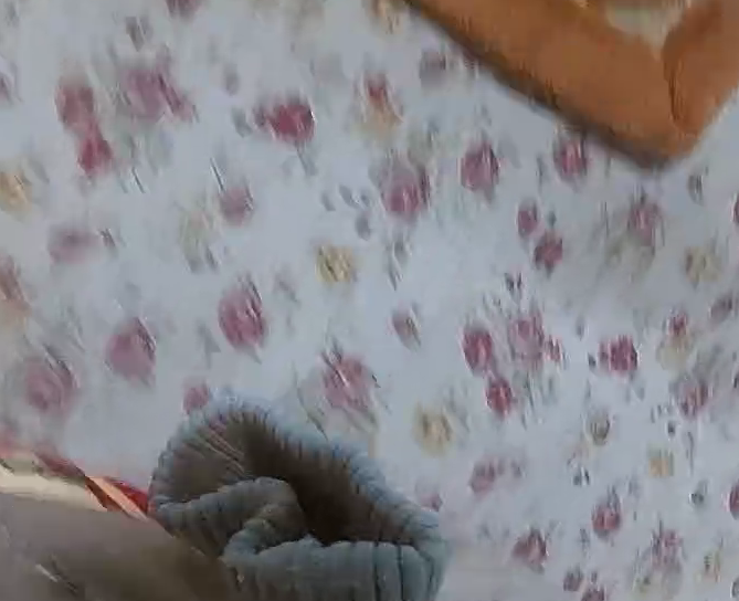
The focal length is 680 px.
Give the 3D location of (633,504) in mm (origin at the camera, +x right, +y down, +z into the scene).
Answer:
(175, 128, 410)

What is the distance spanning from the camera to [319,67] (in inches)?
13.85

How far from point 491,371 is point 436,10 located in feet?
0.674

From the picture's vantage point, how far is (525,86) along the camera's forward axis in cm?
37.1

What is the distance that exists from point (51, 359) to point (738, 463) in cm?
47.1

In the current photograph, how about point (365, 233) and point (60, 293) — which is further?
point (365, 233)

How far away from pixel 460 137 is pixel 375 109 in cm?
5.0

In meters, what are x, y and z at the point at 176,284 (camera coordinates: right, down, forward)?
(-0.096, -0.010, 0.331)

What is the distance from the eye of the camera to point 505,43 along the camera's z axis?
352 millimetres

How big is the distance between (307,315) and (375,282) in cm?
4.2

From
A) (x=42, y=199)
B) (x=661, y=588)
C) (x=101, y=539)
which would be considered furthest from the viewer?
(x=661, y=588)

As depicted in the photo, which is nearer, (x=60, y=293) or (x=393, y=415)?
(x=60, y=293)

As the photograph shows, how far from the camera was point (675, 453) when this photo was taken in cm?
43.1

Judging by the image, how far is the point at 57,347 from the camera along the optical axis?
0.315m

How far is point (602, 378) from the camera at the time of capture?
418mm

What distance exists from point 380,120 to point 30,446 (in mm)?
252

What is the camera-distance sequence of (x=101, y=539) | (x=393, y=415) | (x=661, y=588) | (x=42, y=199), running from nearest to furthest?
(x=101, y=539)
(x=42, y=199)
(x=393, y=415)
(x=661, y=588)

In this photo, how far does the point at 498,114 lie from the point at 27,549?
1.071 feet

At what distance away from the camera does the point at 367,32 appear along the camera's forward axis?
35.3 cm

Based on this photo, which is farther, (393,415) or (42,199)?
(393,415)

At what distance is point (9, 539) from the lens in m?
0.239

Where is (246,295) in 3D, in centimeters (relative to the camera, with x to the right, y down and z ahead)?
(-6.2, -0.4, 34.1)

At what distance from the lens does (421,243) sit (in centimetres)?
37.8
